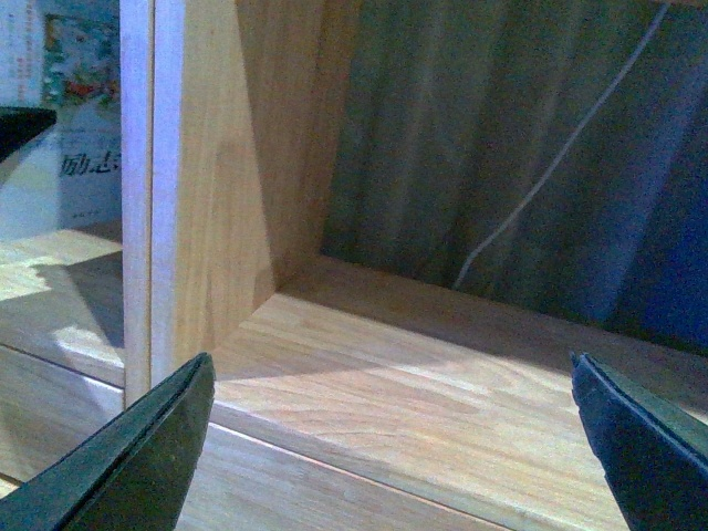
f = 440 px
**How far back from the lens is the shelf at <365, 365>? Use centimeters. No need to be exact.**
36 centimeters

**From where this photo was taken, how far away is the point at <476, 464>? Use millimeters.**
274 millimeters

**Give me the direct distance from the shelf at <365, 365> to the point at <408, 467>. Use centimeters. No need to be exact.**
11 centimeters

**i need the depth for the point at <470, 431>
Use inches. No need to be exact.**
12 inches

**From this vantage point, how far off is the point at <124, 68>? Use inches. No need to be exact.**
9 inches

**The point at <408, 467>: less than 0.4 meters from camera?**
yes

